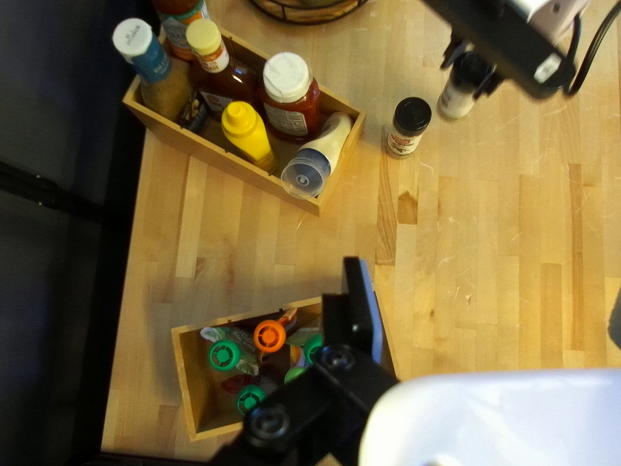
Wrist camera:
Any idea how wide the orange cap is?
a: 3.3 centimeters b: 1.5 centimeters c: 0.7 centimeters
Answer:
a
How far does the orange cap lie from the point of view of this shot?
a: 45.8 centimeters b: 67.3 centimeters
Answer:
a
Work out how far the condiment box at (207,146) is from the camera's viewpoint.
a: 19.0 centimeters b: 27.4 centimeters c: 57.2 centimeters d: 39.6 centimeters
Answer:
c
